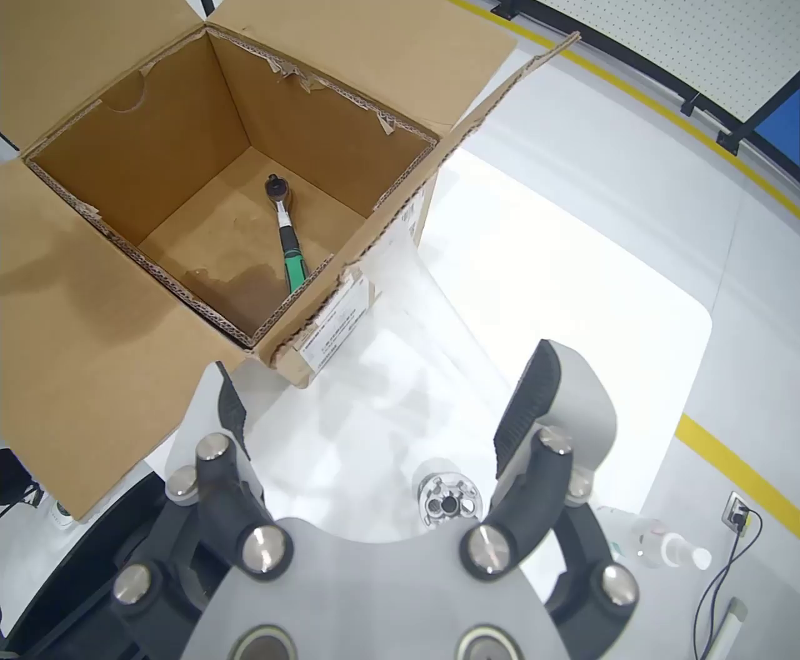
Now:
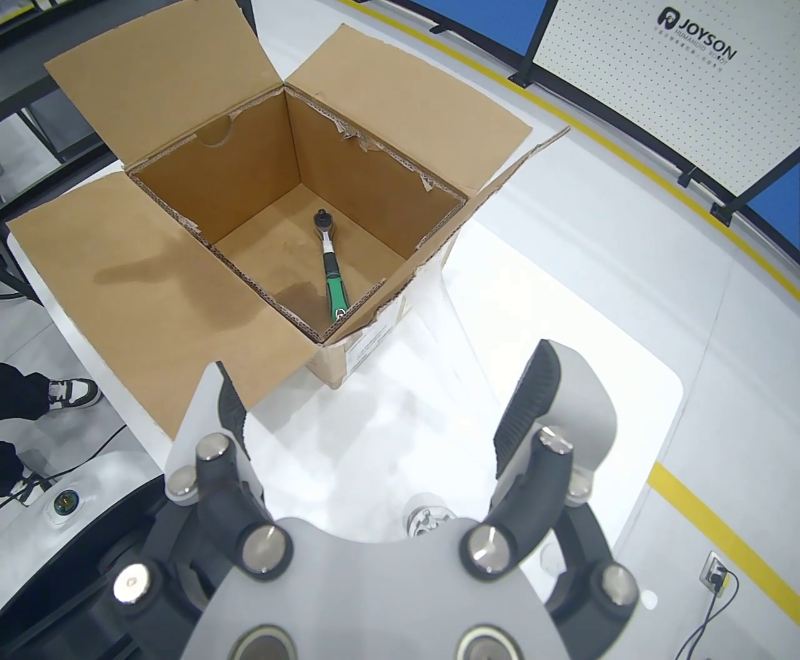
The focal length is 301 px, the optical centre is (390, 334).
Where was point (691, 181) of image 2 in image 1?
[695, 109]
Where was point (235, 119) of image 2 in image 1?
[148, 74]
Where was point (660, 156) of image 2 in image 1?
[660, 84]
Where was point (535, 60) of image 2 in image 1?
out of view
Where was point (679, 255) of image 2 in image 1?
[687, 189]
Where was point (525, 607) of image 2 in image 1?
on the gripper
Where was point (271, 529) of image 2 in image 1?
on the gripper
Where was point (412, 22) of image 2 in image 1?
out of view
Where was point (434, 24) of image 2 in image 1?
out of view
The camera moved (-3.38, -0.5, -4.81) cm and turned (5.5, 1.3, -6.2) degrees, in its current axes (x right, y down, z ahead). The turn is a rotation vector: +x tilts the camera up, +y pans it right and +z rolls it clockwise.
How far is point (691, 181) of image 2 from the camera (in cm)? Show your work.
In image 1: (695, 109)
Lens distortion: too large to triangulate
Estimated depth ≈ 164.5 cm
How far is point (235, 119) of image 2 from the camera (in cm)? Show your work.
In image 1: (148, 74)
Lens distortion: too large to triangulate
Estimated depth ≈ 35.3 cm
